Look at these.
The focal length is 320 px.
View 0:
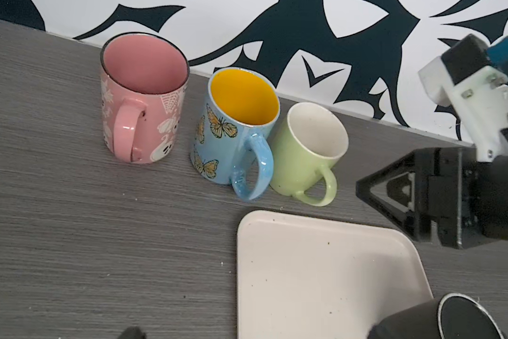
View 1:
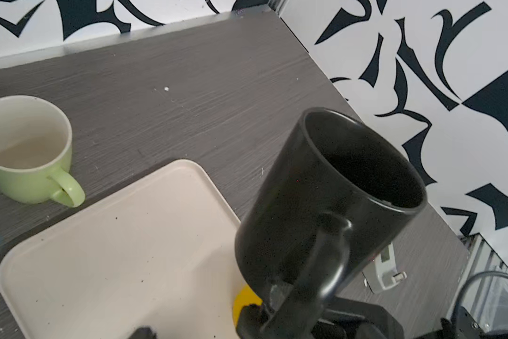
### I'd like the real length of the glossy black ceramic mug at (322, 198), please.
12.0 cm.

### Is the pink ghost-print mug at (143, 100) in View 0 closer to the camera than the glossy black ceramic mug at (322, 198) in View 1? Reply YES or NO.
NO.

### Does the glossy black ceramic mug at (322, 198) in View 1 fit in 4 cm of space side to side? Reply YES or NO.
NO.

